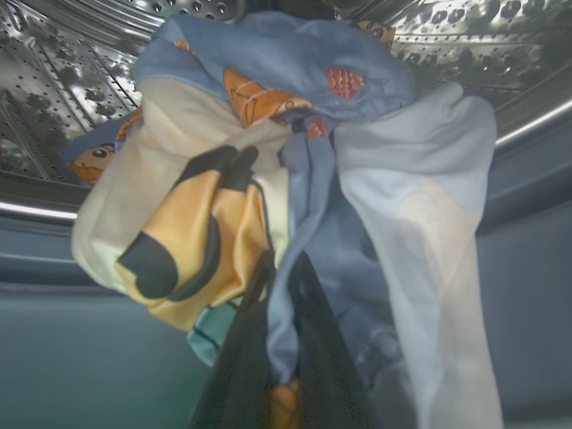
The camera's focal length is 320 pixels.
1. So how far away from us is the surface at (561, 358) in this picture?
The distance from the camera to the surface at (561, 358) is 7.3 cm.
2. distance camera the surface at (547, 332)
From the lens, the surface at (547, 332) is about 7.7 cm away.
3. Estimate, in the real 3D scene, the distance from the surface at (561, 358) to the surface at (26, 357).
The Euclidean distance from the surface at (561, 358) to the surface at (26, 357) measures 14.2 cm.
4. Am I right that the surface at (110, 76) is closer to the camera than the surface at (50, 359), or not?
no
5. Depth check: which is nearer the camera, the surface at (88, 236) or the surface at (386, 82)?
Weighing the surface at (88, 236) against the surface at (386, 82) for camera distance, the nearer is the surface at (88, 236).
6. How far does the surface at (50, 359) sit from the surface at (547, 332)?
The distance from the surface at (547, 332) to the surface at (50, 359) is 13.7 cm.
